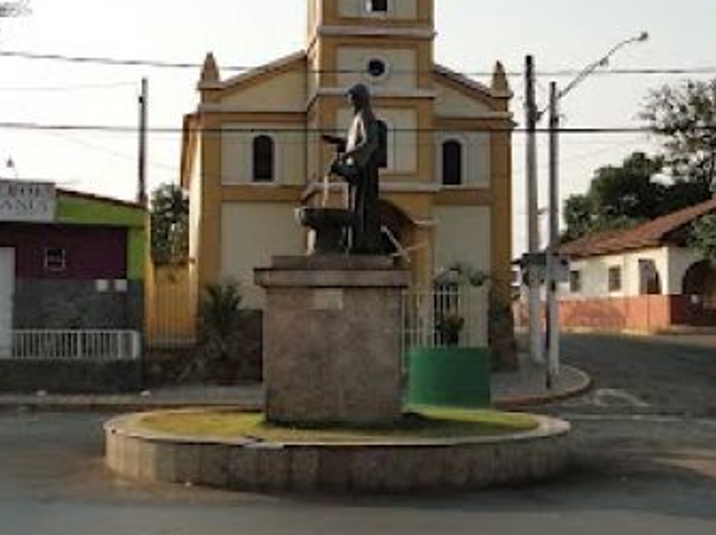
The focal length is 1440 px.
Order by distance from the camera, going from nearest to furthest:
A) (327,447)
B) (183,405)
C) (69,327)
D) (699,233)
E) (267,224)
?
(327,447)
(183,405)
(69,327)
(267,224)
(699,233)

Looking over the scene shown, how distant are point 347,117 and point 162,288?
6615mm

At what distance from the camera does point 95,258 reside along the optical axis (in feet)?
109

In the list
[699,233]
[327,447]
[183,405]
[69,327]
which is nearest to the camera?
[327,447]

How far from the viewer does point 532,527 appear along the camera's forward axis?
11.7m

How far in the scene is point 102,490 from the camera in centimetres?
1368

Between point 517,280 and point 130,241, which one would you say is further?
point 517,280

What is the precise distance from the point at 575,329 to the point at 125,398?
116 ft

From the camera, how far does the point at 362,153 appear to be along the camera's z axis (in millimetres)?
16842

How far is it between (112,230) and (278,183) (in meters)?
6.99

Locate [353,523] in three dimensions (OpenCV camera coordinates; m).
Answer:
(-0.03, 2.08, 11.85)

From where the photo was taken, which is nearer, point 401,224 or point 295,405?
point 295,405

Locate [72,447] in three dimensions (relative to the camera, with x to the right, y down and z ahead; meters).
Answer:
(-3.57, 2.25, 18.17)

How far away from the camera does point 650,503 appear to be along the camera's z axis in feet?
43.1

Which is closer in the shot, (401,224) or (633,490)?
(633,490)

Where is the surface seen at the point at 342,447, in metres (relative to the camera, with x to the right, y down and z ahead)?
(-0.14, 1.73, 13.91)

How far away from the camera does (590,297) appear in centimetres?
6494

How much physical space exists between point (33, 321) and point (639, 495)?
21414 millimetres

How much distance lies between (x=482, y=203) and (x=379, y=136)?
22.5 metres

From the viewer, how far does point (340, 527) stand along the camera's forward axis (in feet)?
38.1

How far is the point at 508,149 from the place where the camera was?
1566 inches

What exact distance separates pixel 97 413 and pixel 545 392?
8832mm

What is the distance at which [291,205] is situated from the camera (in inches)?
1541
